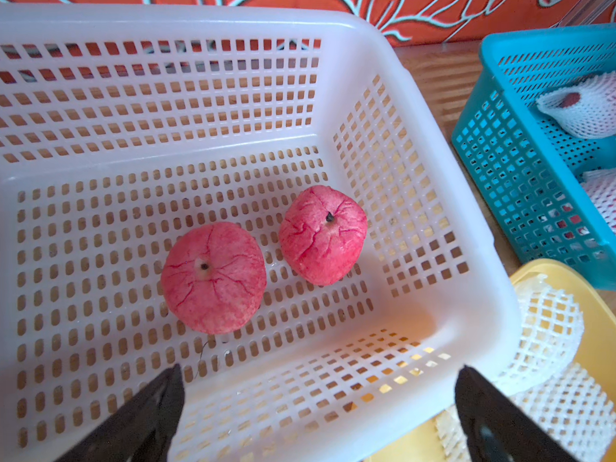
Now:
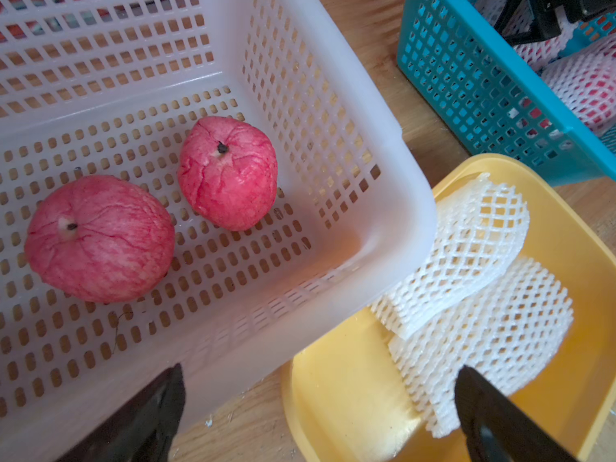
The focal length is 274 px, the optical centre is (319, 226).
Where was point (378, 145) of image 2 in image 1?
[471, 248]
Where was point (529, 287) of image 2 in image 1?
[577, 393]
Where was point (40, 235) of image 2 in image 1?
[181, 270]
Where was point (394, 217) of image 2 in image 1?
[480, 314]
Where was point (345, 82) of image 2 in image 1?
[447, 186]
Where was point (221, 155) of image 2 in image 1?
[329, 224]
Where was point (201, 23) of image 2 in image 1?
[311, 96]
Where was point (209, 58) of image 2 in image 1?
[307, 122]
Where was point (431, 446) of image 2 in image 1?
out of view
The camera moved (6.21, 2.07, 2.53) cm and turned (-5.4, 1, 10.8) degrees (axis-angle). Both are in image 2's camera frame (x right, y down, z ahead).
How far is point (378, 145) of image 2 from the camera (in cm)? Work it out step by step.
Match in image 1: (471, 248)
Lens distortion: small
Without the rotation = (471, 248) rotated by (5.4, -1, -10.8) degrees = (464, 194)
Disparity in x = 464 − 378 = 86 px
Pixels from centre = 464 − 319 = 145 px
Depth = (focal length × move right − pixels from centre × move ahead) / disparity = (274 × 6.21 − 145 × 2.53) / 86 = (1701.54 − 366.85) / 86 = 1334.69 / 86 = 15.5 cm
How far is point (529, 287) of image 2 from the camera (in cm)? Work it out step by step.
Match in image 1: (577, 393)
Lens distortion: small, but non-square pixels can throw off triangulation
Depth by eye ≈ 20.8 cm
